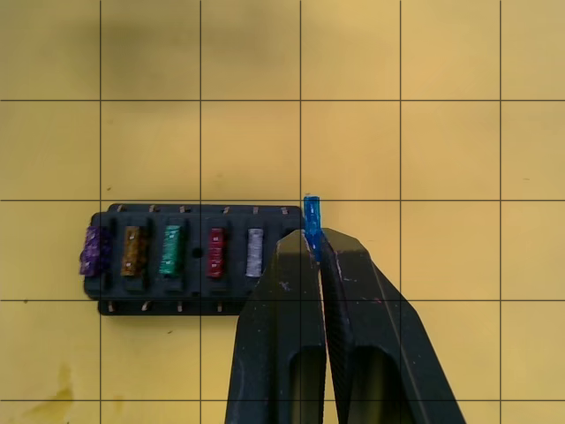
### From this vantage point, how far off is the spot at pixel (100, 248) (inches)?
Roughly 5.6 inches.

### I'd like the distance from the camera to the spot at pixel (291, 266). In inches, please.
Roughly 2.9 inches.

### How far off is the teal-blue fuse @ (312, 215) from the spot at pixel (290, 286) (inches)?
Roughly 1.4 inches.

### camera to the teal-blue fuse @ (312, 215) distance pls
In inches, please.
Roughly 4.0 inches.

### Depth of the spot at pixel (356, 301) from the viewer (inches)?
Roughly 2.6 inches.

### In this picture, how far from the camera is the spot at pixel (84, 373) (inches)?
Roughly 6.2 inches.

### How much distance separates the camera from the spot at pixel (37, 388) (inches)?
Roughly 6.1 inches.

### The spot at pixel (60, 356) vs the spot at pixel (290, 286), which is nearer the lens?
The spot at pixel (290, 286).

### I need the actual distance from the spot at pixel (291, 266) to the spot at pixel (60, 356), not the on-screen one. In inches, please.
Roughly 5.7 inches.

